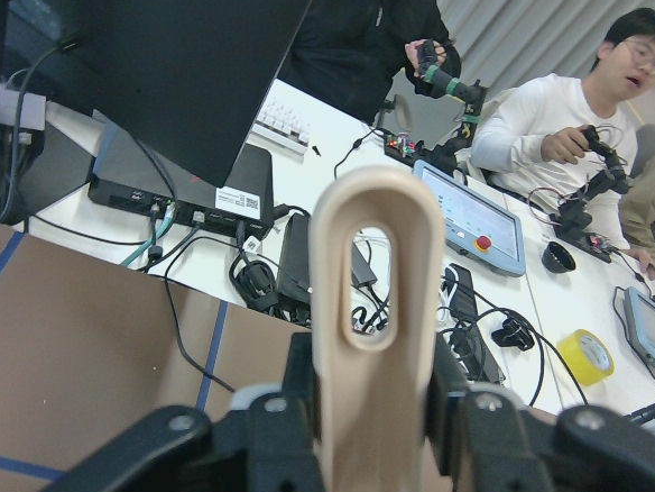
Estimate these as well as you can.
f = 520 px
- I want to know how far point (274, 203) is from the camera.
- 100.5 centimeters
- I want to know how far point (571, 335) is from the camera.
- 115.3 centimeters
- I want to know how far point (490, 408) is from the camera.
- 10.7 centimeters
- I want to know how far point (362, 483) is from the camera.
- 16.9 centimeters
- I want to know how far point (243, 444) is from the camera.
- 10.6 centimeters
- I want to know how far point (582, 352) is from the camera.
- 111.5 centimeters
